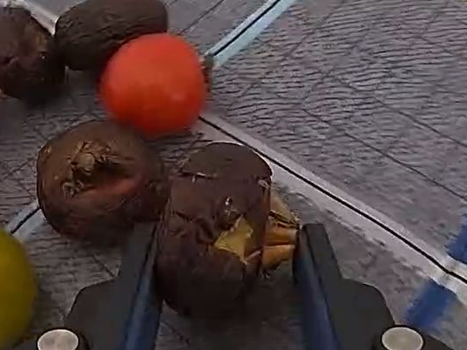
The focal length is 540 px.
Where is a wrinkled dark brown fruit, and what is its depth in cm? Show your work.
Pixel: (99, 178)
Endpoints: (46, 216), (151, 148)
Size in the image = √((151 − 46)² + (216 − 148)²) = 125 px
Actual size ≈ 3.3 cm
Depth = focal length × actual size ÷ size in the image = 540 × 3.3 ÷ 125 = 14.3 cm
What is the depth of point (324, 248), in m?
0.106
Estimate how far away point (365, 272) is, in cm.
12.6
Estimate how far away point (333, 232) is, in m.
0.135
